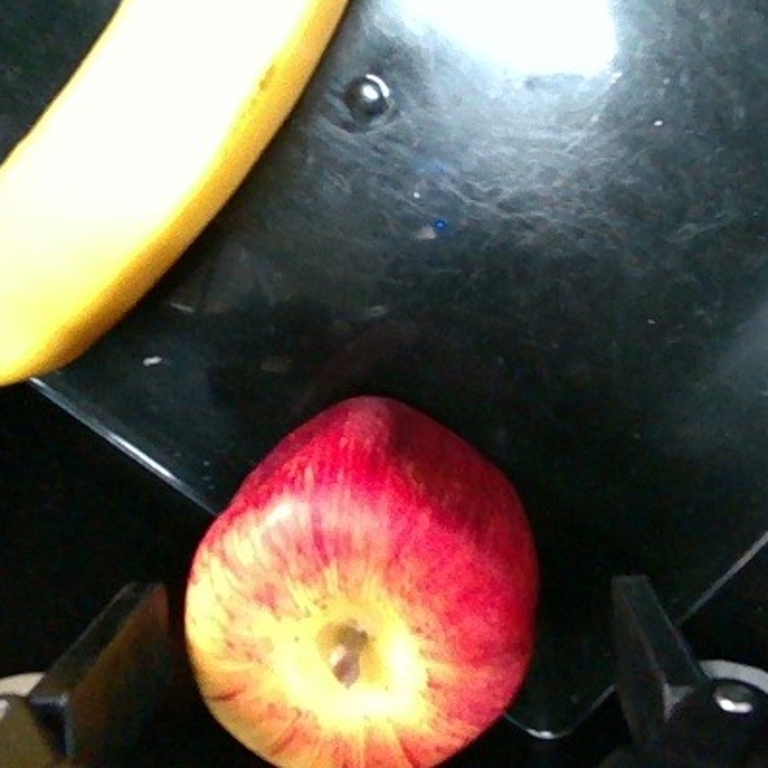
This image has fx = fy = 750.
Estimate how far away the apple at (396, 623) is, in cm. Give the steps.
Physical span ≈ 6.5 cm
Edges: (231, 502), (507, 705)
Span in pixels = √((507 - 231)² + (705 - 502)²) = 343 px
Distance from the camera = focal length · physical span / span in pixels = 750 · 6.5 / 343 = 14.2 cm
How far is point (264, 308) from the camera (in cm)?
18.3
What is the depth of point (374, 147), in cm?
17.2
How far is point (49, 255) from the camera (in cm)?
14.8
